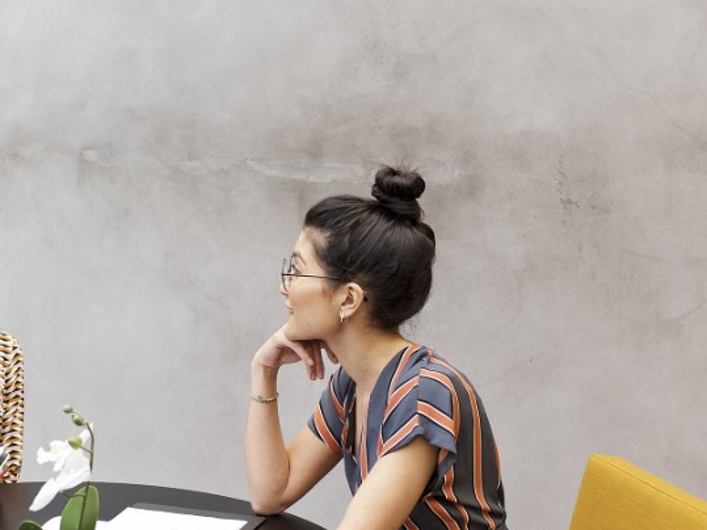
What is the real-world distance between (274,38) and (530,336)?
3.60ft

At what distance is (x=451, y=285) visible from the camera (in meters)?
3.42

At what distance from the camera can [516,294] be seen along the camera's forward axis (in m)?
3.38

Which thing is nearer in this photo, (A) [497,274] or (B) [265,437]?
(B) [265,437]

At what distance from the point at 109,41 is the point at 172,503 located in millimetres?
1713

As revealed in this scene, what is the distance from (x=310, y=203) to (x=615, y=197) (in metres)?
0.83

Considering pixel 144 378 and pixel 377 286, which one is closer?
pixel 377 286

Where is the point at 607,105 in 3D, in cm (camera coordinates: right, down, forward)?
(64, -41, 326)

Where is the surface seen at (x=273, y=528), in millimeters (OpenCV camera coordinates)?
(-154, 504, 2337)

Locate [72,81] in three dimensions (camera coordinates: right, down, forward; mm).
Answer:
(-868, -569, 3721)

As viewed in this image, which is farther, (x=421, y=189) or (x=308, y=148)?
(x=308, y=148)

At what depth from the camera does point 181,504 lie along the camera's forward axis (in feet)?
8.11

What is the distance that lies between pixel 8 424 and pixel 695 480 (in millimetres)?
1782

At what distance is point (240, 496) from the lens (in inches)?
145

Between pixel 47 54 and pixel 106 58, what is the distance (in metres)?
0.21

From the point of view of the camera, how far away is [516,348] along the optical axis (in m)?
3.40

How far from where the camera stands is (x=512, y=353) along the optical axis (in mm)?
3402

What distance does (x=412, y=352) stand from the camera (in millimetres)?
2224

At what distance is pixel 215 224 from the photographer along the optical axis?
142 inches

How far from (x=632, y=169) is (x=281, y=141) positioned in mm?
957

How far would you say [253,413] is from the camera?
8.02 feet
